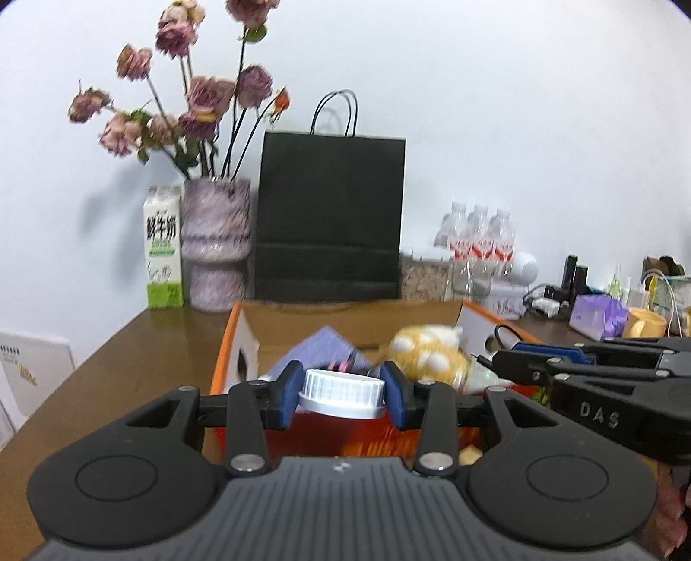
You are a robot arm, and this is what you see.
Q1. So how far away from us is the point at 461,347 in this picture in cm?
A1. The camera is 45.6 centimeters from the point at 461,347.

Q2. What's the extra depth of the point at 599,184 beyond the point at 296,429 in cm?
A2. 52.7 centimeters more distance.

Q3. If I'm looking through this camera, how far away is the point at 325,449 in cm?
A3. It's 21.1 centimeters away.

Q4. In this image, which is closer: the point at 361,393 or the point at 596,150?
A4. Pretty sure it's the point at 361,393.

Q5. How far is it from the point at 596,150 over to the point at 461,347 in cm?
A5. It comes to 82.8 centimeters.

